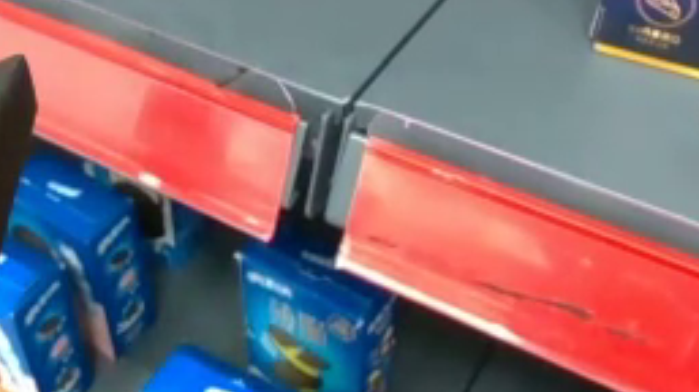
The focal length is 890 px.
Tell me the distance from the viewpoint to the red shelf edge strip seen at (x=74, y=36).
Options: 30.3 centimeters | 61.8 centimeters
30.3 centimeters

I'm trying to figure out if the surface at (x=365, y=186) or the surface at (x=199, y=295) is closer to the camera. Which?
Options: the surface at (x=365, y=186) | the surface at (x=199, y=295)
the surface at (x=365, y=186)

Is the surface at (x=303, y=132) or is the surface at (x=246, y=379) the farther one from the camera?
Options: the surface at (x=303, y=132) | the surface at (x=246, y=379)
the surface at (x=246, y=379)

Verify: the surface at (x=55, y=58) has smaller depth from the camera than the surface at (x=640, y=276).
Options: Yes | No
No

Estimate the true distance between the red shelf edge strip seen at (x=74, y=36) and the surface at (x=365, y=186).
Options: 11.7 centimeters | 19.7 centimeters
11.7 centimeters

